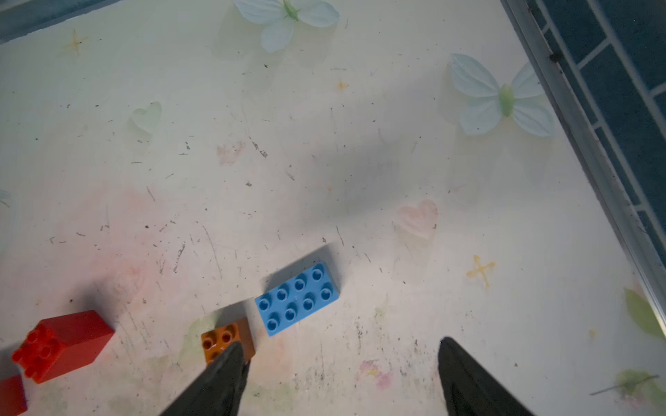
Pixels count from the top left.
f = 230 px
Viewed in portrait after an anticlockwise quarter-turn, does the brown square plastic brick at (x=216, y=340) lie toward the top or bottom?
Bottom
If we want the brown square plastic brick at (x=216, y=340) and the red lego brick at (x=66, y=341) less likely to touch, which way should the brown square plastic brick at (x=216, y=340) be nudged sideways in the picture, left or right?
Right
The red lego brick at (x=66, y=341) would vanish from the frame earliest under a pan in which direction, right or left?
Right
